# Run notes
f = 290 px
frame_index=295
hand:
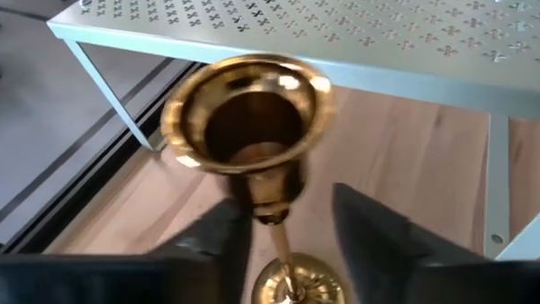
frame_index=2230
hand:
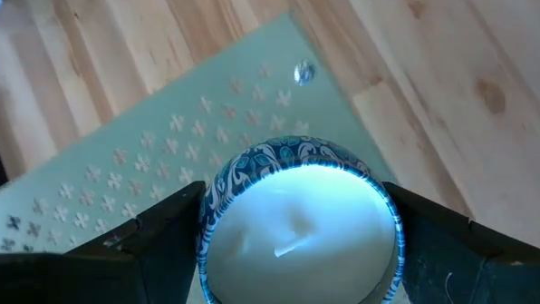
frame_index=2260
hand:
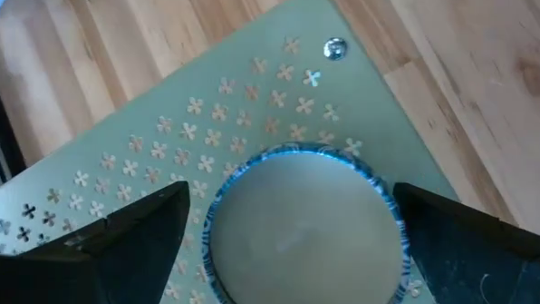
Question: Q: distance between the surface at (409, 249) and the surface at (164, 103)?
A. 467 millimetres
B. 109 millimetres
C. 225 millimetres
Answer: B.

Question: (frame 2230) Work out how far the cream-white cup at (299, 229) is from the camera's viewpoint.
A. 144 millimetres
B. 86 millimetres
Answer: B.

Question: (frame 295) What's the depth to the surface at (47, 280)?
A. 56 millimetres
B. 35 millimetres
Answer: B.

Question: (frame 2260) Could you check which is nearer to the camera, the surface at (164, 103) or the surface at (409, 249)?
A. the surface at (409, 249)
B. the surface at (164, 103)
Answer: A.

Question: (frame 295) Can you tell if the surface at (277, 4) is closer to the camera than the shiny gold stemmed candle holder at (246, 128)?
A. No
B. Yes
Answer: A.

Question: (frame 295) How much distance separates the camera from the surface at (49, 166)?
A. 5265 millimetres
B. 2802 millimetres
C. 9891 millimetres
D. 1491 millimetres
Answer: D.

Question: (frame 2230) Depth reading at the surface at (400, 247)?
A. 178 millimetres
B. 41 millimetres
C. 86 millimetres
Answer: C.

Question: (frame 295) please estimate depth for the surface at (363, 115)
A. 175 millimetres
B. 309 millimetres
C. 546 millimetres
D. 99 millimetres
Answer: B.

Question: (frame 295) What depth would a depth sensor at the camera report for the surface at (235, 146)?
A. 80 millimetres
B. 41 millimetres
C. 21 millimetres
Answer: A.

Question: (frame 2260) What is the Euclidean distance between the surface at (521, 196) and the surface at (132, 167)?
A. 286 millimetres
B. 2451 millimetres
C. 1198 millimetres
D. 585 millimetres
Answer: A.

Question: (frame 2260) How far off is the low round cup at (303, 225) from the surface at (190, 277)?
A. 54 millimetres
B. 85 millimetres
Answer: A.

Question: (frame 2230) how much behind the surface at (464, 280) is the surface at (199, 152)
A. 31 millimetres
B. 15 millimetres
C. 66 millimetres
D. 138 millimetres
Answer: C.

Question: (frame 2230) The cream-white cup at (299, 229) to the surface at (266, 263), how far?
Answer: 15 millimetres

